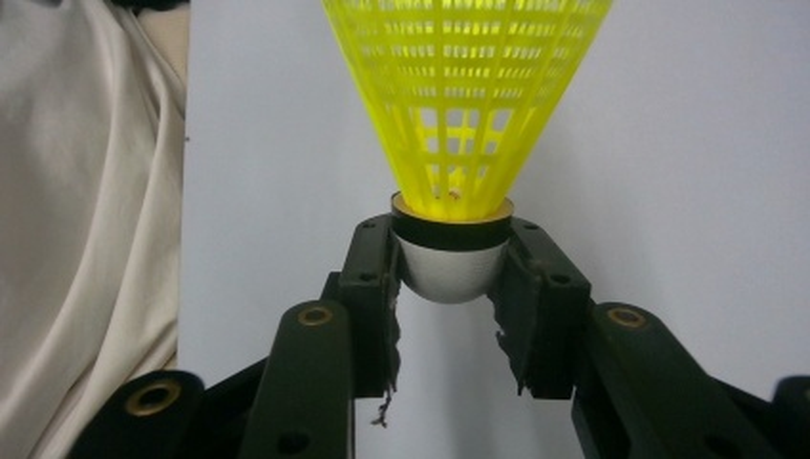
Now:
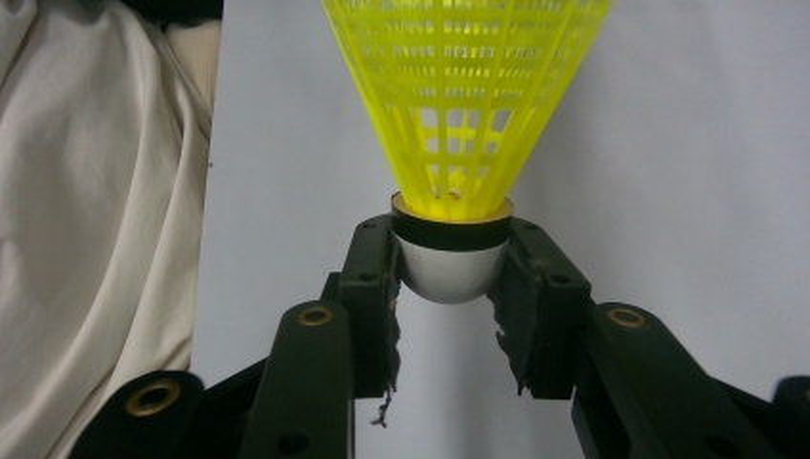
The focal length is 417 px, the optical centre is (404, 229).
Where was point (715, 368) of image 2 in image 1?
[717, 315]
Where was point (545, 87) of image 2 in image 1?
moved
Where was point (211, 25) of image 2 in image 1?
[183, 7]
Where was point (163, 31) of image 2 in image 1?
[136, 14]
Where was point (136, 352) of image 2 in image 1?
[120, 338]
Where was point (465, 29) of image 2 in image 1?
moved
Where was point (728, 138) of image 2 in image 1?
[718, 84]
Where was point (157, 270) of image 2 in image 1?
[137, 253]
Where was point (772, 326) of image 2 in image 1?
[773, 269]
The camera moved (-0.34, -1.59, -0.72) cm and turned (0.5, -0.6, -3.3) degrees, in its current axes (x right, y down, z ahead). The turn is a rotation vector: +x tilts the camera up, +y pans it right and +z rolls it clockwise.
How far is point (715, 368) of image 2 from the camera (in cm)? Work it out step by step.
In image 1: (717, 315)
Lens distortion: small
Corrected for the turn = (717, 315) rotated by (-0.5, 0.6, 3.3) degrees = (719, 338)
Disparity in y = 338 - 368 = -30 px
Pixels from centre = 338 - 229 = 109 px
Depth = (focal length · move down - pixels from centre · move ahead) / disparity = (417 · (-1.59) - 109 · (-0.72)) / (-30) = (-663.03 - (-78.48)) / (-30) = -584.55 / (-30) = 19.5 cm
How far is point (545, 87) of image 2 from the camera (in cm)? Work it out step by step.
In image 1: it moved, so can't triangulate
Depth by eye ≈ 6.7 cm
